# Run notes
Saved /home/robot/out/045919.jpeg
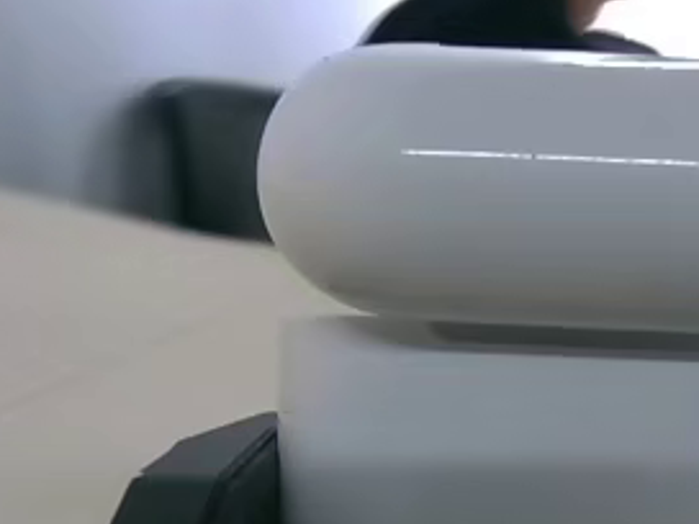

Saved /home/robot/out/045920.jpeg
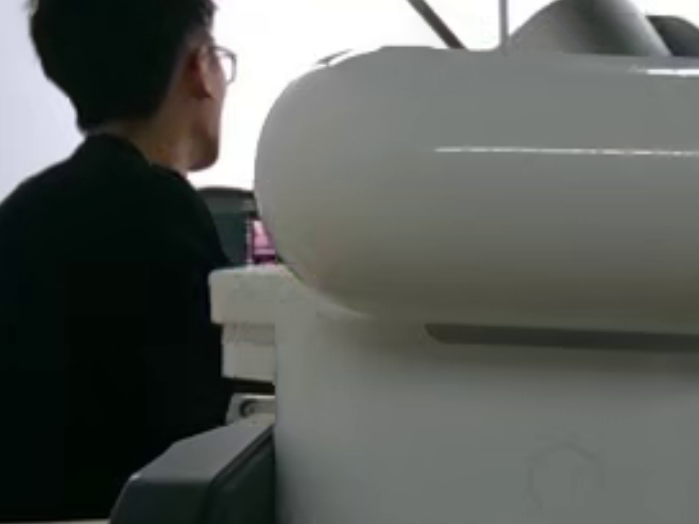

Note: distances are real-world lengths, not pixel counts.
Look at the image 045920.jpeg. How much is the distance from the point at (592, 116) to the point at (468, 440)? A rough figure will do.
Estimated: 3 cm.
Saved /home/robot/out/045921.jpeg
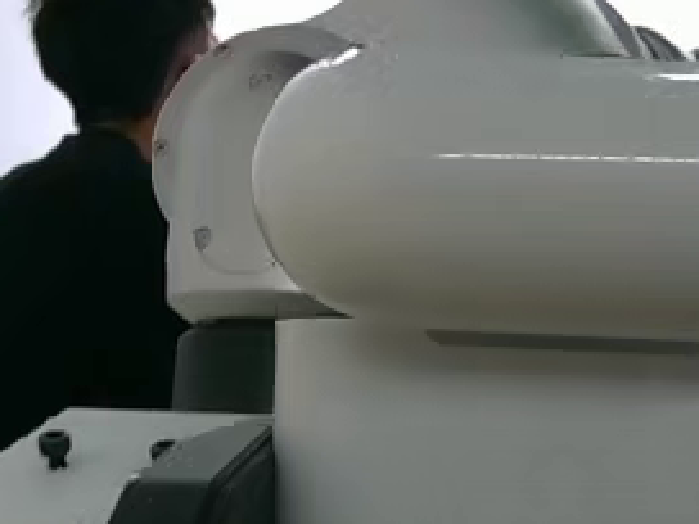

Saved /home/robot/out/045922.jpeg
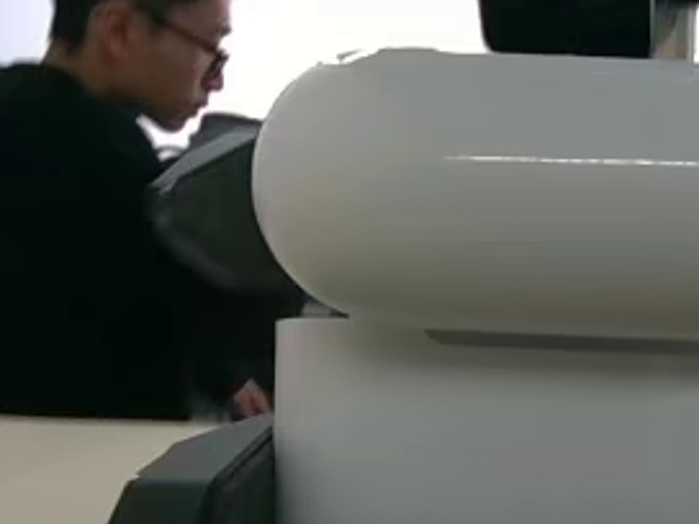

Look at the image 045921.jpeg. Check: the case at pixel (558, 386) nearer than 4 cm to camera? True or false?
False
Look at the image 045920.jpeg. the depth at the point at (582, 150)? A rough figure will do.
Close to 7 cm.
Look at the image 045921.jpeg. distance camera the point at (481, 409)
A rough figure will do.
The point at (481, 409) sits about 8 cm away.
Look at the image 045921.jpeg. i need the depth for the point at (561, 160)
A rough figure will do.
7 cm.
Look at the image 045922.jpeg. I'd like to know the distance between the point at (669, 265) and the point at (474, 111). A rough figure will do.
Around 2 cm, point to point.
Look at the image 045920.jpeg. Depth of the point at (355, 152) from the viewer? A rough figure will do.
It's roughly 8 cm from the lens.
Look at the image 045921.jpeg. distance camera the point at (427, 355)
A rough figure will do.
Somewhere near 8 cm.
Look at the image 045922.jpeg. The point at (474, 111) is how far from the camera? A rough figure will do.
Looks like 8 cm.
